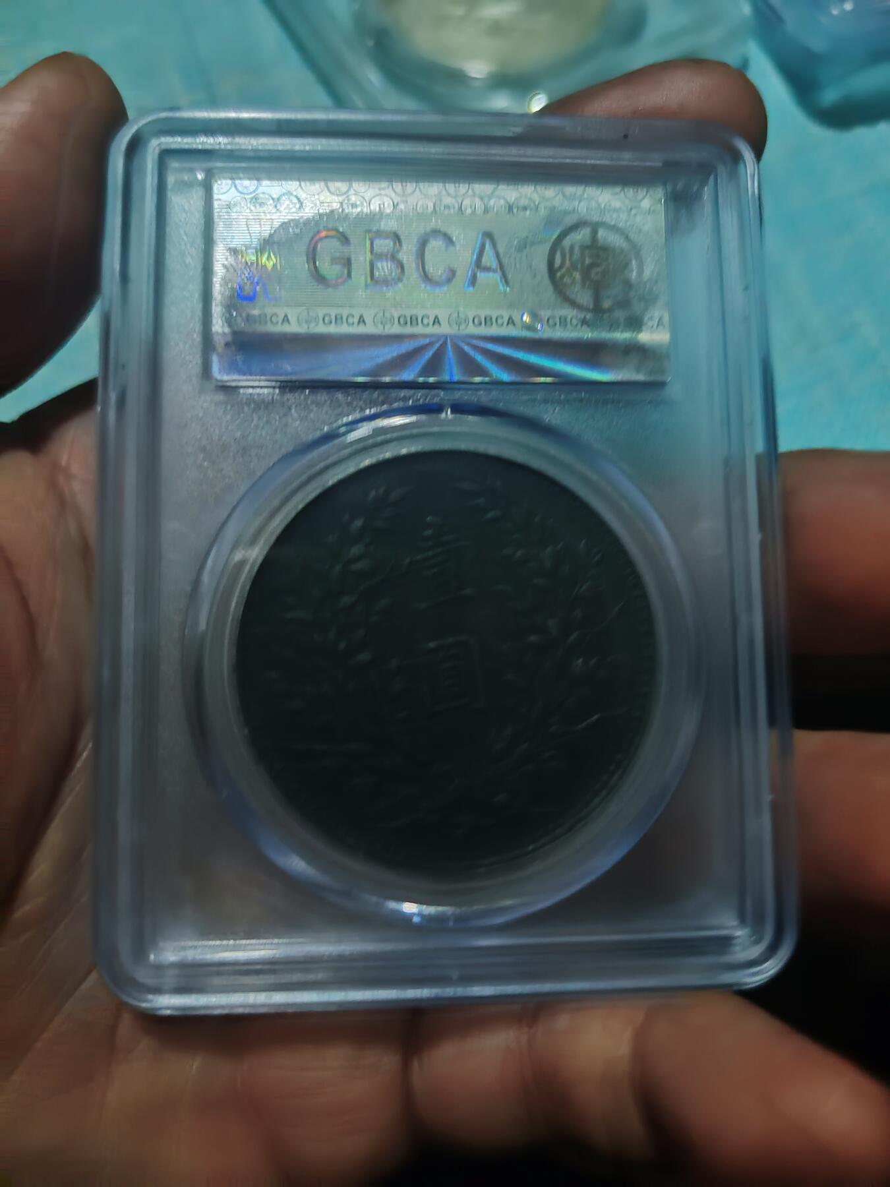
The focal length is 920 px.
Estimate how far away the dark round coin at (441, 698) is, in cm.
8.8
